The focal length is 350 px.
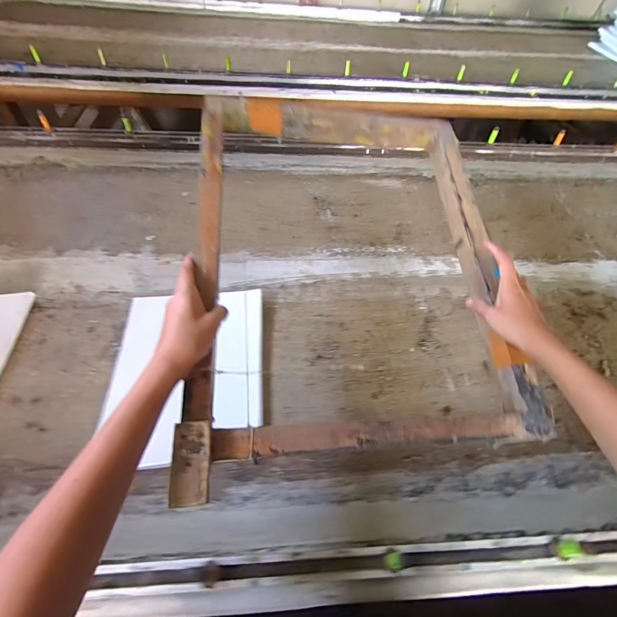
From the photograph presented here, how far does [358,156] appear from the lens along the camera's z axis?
91.0 cm

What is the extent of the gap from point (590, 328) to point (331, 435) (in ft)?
1.806

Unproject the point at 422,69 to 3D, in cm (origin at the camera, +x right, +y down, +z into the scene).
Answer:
(46.1, -96.7, 139.6)

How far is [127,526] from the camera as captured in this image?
393 millimetres

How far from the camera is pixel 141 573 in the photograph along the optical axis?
348 millimetres

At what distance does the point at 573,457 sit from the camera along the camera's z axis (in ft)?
1.533

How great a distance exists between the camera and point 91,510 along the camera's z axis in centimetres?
25.8

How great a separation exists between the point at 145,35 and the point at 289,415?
168.3cm

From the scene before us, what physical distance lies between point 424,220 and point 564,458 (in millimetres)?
505

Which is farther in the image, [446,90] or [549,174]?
[446,90]

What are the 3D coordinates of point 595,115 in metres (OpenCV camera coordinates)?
(0.970, -0.652, 1.165)

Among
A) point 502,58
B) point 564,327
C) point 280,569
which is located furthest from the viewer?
point 502,58

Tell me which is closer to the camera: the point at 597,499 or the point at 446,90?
the point at 597,499

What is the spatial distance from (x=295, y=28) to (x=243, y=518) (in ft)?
6.254

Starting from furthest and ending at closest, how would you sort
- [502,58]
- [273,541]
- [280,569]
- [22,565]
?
[502,58] > [273,541] > [280,569] > [22,565]

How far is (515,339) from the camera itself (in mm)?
393

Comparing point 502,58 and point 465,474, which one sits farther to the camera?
point 502,58

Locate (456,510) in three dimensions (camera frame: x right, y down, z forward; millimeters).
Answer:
(185, 253, 432)

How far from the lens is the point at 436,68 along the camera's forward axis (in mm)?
1396

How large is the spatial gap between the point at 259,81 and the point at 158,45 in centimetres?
57.7

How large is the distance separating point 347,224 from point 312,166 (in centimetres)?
23.5

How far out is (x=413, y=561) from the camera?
34.8 centimetres

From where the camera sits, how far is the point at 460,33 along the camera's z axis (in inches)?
63.61
